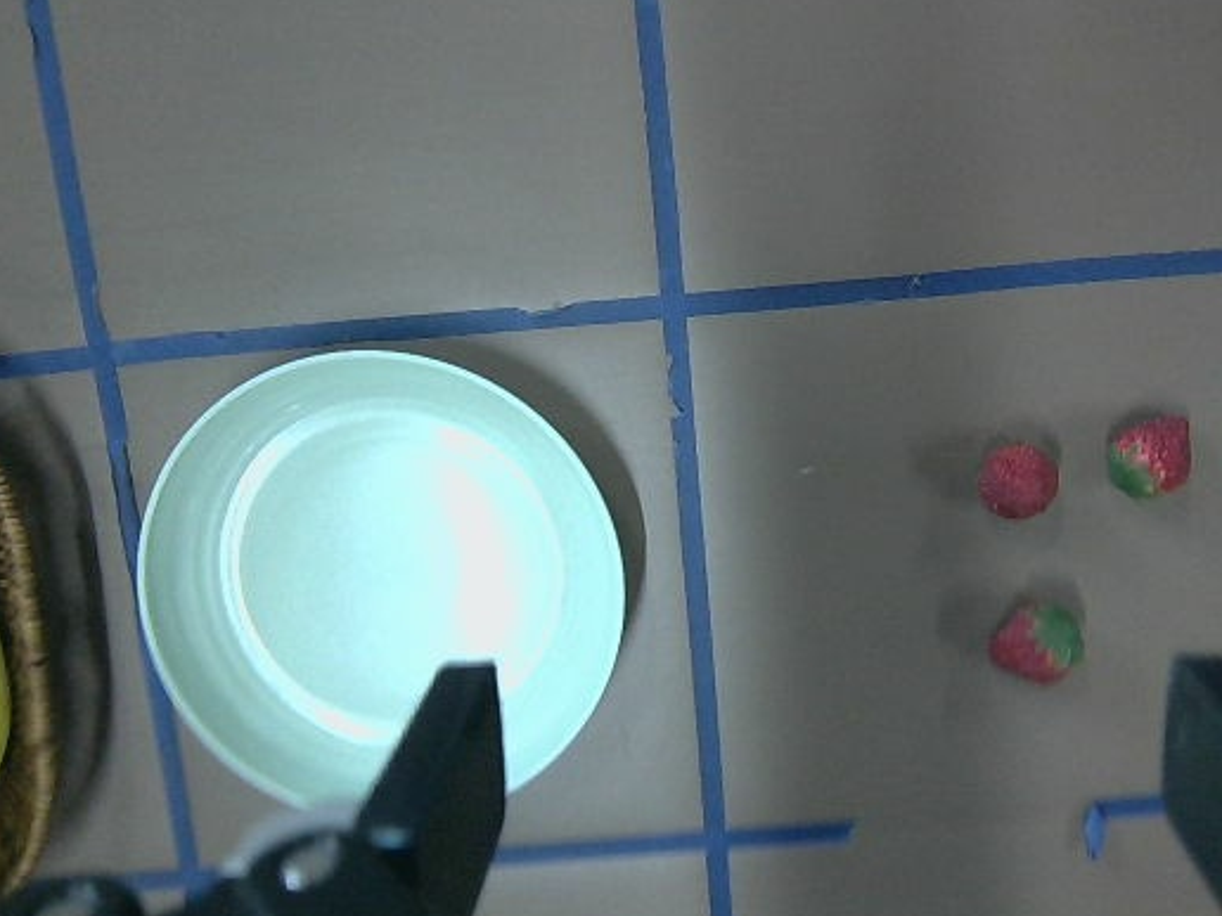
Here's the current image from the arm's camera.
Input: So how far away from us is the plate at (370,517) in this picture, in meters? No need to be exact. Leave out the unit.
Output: 0.46
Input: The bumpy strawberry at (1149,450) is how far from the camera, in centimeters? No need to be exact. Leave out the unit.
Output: 44
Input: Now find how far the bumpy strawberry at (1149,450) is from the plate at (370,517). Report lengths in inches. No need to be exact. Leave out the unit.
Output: 13
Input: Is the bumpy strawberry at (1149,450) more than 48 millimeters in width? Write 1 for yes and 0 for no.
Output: 0
